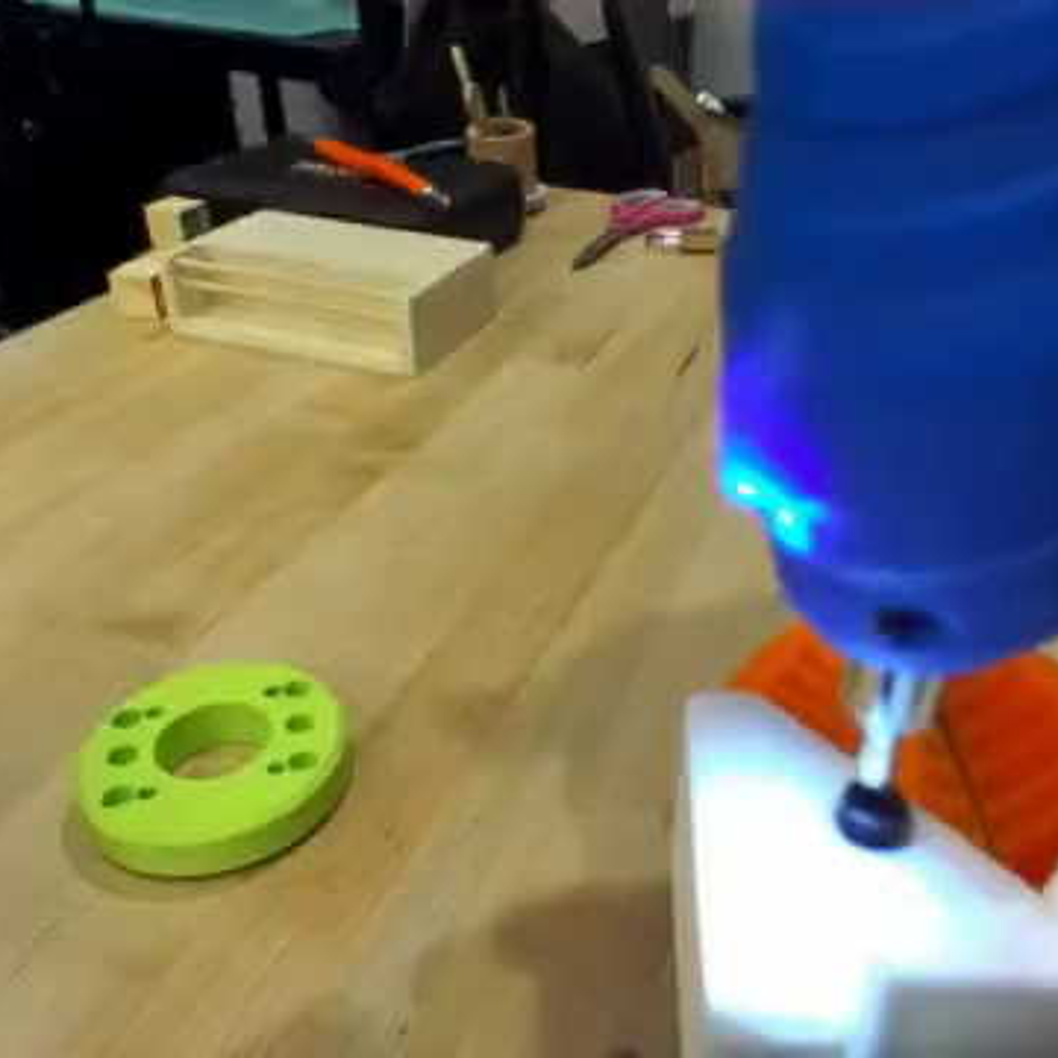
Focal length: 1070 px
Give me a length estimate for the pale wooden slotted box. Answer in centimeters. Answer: 21.1 cm.
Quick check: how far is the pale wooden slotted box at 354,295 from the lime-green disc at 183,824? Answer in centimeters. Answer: 40.5 cm.
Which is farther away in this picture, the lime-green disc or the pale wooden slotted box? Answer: The pale wooden slotted box.
